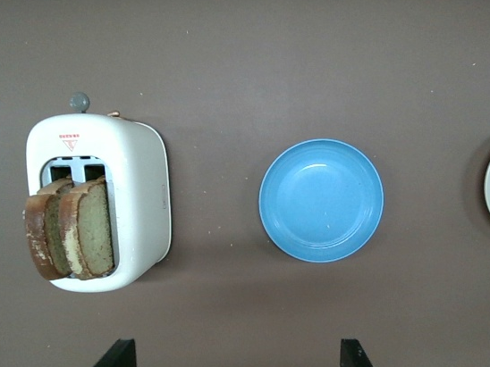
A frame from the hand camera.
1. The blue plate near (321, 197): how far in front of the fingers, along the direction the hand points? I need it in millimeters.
408mm
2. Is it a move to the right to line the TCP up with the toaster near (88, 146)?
no
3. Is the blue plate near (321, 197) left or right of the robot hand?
right
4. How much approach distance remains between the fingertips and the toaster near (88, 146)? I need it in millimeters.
254mm
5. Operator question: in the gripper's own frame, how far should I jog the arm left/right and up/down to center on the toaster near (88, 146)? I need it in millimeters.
left by 194mm, up by 122mm
